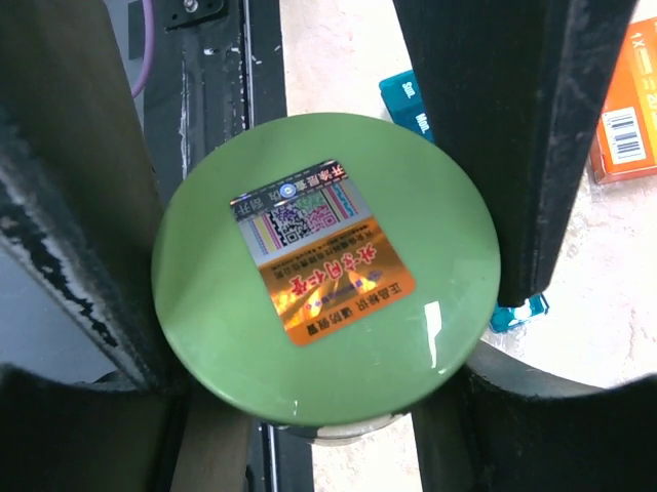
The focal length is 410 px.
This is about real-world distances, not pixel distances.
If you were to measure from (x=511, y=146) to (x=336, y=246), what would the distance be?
1.04 inches

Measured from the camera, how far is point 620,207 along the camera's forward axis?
27.4 centimetres

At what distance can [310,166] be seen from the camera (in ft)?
0.208

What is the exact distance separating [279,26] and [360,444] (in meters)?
0.370

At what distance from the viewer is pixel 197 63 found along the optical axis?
0.388 m

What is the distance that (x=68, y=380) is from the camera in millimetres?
382

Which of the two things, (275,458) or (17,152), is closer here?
(17,152)

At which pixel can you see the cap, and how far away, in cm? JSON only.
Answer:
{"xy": [431, 236], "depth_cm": 5.8}

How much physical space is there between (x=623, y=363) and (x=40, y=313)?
0.509 m

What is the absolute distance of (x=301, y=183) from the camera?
62 millimetres

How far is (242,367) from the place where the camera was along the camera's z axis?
0.052 meters

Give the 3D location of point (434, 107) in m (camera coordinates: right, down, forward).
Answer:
(0.017, -0.025, 0.070)

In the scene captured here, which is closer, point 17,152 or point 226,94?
point 17,152

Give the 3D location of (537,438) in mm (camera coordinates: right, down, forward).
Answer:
(26, 24, 52)

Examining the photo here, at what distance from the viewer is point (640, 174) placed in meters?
0.263

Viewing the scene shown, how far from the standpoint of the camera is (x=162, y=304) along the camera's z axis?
0.180ft

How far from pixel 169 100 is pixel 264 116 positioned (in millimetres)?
102
